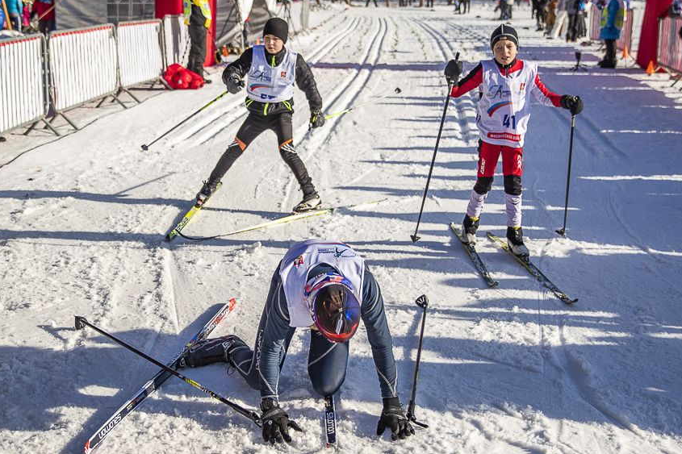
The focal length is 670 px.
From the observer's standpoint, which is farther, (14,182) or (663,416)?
(14,182)

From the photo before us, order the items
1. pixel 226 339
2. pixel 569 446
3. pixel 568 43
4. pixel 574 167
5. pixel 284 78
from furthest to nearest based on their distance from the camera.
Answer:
pixel 568 43 → pixel 574 167 → pixel 284 78 → pixel 226 339 → pixel 569 446

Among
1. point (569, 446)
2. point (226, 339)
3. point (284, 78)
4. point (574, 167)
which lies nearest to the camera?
point (569, 446)

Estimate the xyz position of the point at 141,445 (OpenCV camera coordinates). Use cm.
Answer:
(-95, 104, 326)

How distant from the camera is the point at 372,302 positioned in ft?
10.2

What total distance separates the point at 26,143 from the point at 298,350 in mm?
5894

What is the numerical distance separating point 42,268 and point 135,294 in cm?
88

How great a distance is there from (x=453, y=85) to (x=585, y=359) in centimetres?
237

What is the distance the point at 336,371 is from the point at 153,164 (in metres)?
4.86

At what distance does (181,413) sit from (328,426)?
79 cm

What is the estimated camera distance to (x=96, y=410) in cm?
352

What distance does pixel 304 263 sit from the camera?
313 centimetres

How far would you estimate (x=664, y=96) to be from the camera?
11.1 m

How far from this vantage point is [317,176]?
7301mm

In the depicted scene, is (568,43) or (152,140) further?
(568,43)

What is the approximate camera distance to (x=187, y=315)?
14.8 feet

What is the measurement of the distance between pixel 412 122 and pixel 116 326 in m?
6.20

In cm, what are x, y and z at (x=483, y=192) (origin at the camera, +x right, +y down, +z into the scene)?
(115, -28, 539)

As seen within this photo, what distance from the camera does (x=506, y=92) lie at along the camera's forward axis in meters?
5.05

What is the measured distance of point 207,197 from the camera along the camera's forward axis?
6.20 meters

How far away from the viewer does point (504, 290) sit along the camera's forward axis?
4.85m

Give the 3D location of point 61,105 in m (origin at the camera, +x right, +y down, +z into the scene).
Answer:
(-3.78, -1.66, 9.20)
